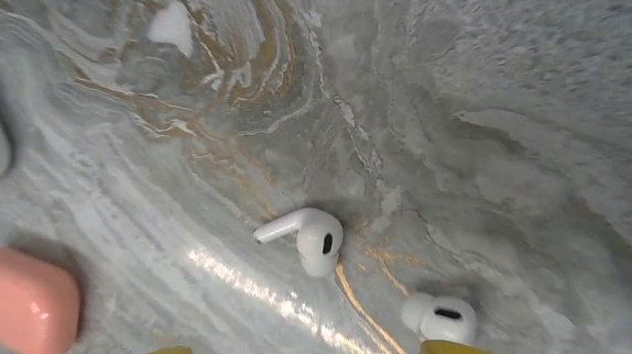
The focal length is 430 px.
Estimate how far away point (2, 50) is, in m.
0.198
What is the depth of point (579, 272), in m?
0.123
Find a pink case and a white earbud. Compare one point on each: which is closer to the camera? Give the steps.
Pink case: at (22, 299), depth ≈ 18.7 cm
White earbud: at (318, 240), depth ≈ 13.8 cm
Depths: 13.8 < 18.7
Closer to the camera: white earbud
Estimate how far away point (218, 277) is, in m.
0.169
